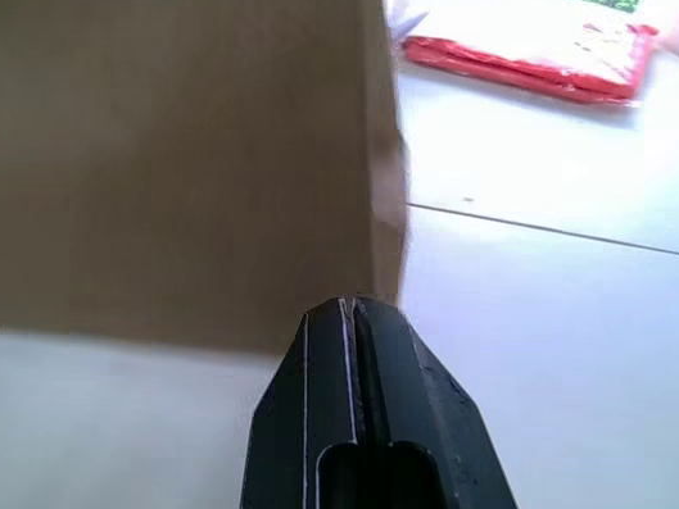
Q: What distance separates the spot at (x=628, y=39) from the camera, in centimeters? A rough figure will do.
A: Approximately 46 cm.
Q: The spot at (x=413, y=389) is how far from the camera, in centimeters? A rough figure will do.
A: Around 7 cm.
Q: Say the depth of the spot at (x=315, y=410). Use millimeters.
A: The depth is 65 mm.
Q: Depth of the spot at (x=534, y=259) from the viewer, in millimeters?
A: It's roughly 260 mm from the lens.
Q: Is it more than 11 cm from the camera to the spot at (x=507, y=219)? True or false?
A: True.
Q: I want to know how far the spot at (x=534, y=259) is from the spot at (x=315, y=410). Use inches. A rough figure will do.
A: The distance is about 9 in.
